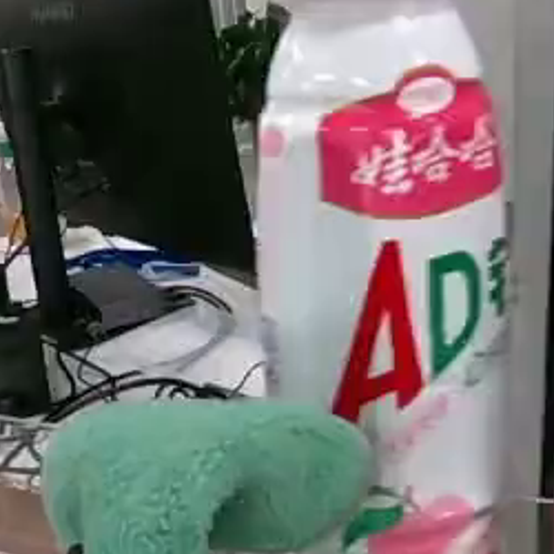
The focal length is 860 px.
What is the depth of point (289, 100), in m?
0.187
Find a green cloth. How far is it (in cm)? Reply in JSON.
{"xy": [156, 484], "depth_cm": 13.5}
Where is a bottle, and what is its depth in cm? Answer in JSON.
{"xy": [382, 253], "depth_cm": 18.0}
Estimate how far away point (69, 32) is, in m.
0.943
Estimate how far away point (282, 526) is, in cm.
15.5
